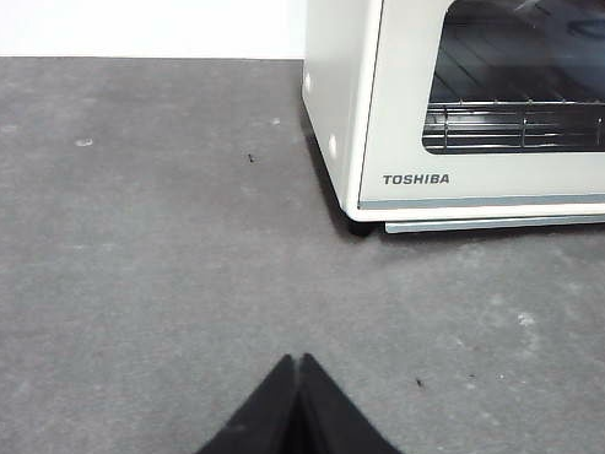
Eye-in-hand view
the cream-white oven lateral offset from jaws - Right: 11 centimeters
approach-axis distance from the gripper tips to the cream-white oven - 22 centimeters
